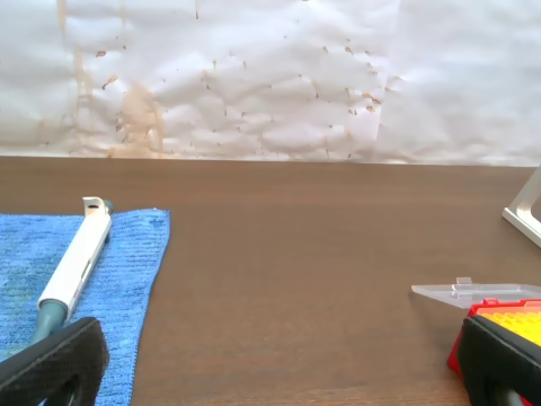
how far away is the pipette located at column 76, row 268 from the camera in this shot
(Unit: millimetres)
320 mm
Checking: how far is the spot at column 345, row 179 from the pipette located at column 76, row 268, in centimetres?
40.6 cm
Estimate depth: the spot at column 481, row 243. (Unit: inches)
17.8 in
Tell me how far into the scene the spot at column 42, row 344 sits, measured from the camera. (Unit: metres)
0.081 m
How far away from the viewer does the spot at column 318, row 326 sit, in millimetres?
319 mm
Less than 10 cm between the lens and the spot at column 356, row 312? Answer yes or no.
no
